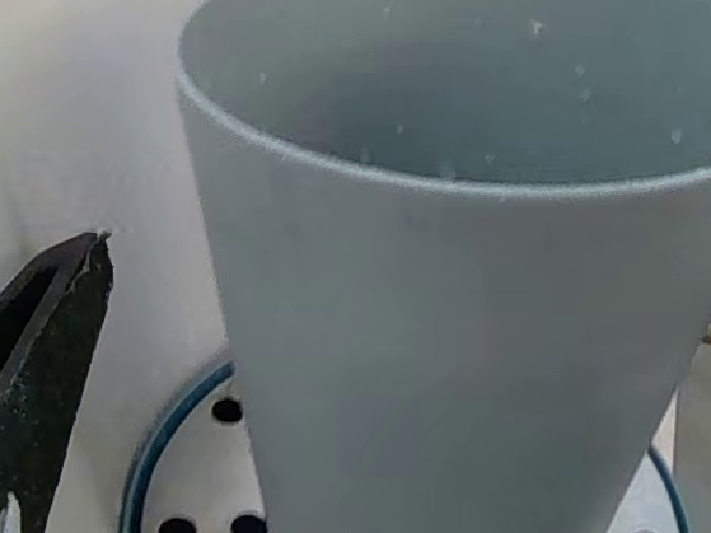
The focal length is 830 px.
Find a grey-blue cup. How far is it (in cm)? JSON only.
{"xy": [499, 120], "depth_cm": 14.1}
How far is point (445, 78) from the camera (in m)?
0.138
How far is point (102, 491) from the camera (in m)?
0.170
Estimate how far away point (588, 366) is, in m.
0.091
